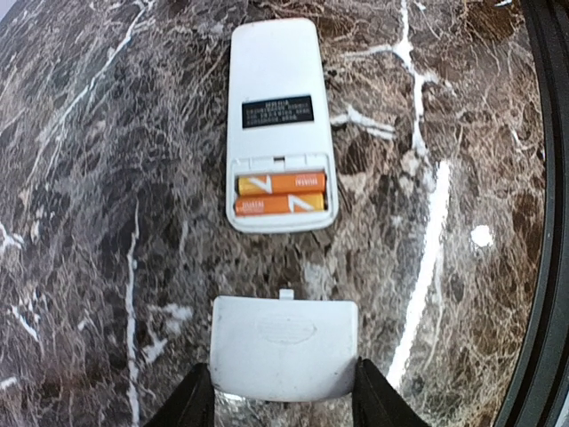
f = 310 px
1. What's the biggest dimension of the black printed label located at (287, 110), in inches? Leave out the unit.
1.5
